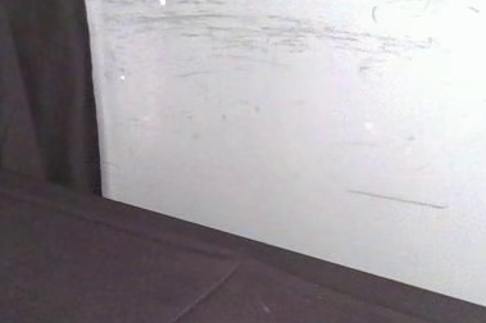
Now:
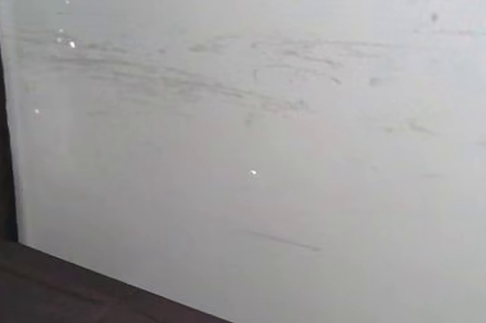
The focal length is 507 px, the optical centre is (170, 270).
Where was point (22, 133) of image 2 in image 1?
[107, 102]
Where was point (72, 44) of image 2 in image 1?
[162, 0]
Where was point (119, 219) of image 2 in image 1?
[212, 187]
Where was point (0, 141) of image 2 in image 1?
[86, 111]
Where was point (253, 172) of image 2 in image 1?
[367, 124]
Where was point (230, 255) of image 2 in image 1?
[337, 219]
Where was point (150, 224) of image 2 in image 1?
[246, 190]
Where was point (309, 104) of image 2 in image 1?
[439, 41]
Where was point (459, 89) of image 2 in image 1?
out of view
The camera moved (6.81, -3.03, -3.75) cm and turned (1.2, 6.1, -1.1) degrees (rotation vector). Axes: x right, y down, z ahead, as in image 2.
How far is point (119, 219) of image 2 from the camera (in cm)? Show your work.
Same point in image 1: (212, 187)
Lens distortion: small
Without the rotation = (212, 187) rotated by (-1.2, -6.1, 1.1) degrees = (159, 198)
Parallax in x = 159 − 119 = 40 px
Pixels from centre = 159 − 170 = -11 px
Depth = (focal length × move right − pixels from centre × move ahead) ÷ parallax = (507 × 6.81 − (-11) × (-3.75)) ÷ 40 = (3452.67 − 41.25) ÷ 40 = 3411.42 ÷ 40 = 85.3 cm
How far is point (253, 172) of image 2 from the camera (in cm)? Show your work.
Same point in image 1: (367, 124)
Lens distortion: small
Without the rotation = (367, 124) rotated by (-1.2, -6.1, 1.1) degrees = (309, 143)
Parallax in x = 309 − 253 = 56 px
Pixels from centre = 309 − 170 = 139 px
Depth = (focal length × move right − pixels from centre × move ahead) ÷ parallax = (507 × 6.81 − 139 × (-3.75)) ÷ 56 = (3452.67 − (-521.25)) ÷ 56 = 3973.92 ÷ 56 = 71.0 cm
